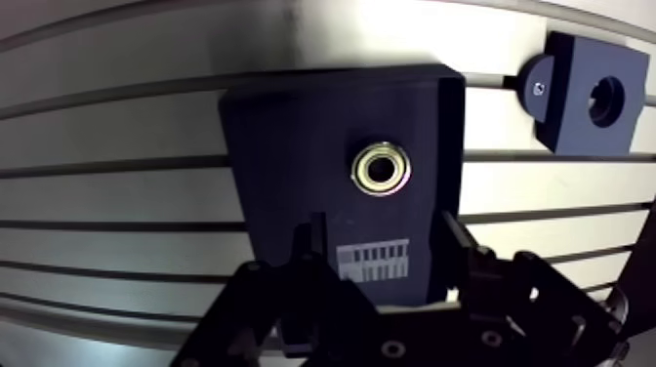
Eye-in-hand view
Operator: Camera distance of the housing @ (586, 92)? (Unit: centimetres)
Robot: about 17.7cm
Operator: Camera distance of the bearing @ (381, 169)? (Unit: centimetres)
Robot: about 22.0cm
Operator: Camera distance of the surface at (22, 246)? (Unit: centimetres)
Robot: about 26.6cm
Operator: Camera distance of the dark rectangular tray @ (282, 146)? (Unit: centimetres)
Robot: about 21.6cm
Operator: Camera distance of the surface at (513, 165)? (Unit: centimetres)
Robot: about 23.0cm
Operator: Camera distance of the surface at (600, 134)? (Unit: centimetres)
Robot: about 19.1cm
